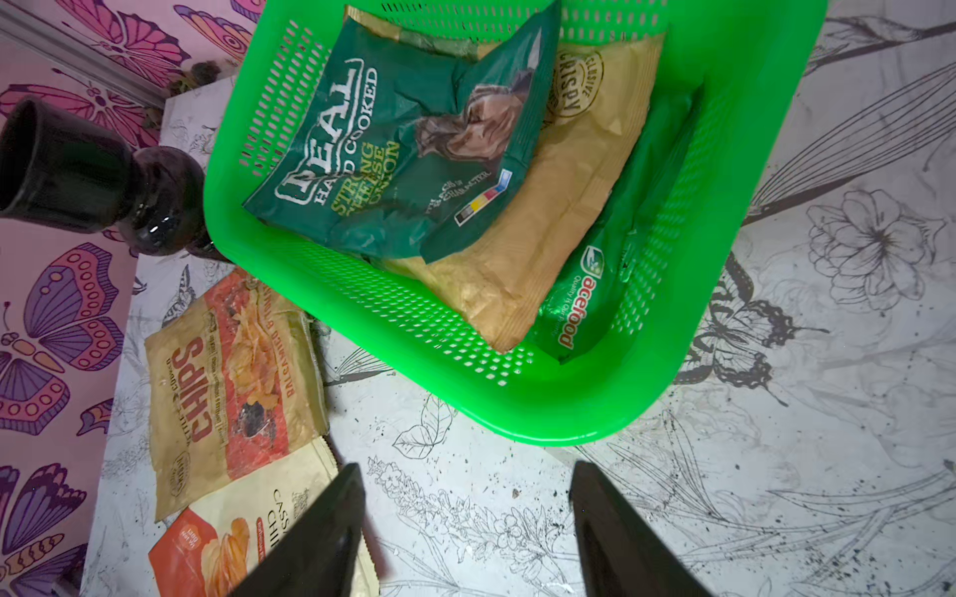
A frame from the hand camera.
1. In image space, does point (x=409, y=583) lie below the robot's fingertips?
Yes
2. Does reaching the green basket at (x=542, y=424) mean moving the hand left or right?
Right
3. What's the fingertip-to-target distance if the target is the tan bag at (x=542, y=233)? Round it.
About 6 inches
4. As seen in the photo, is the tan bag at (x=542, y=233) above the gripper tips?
Yes
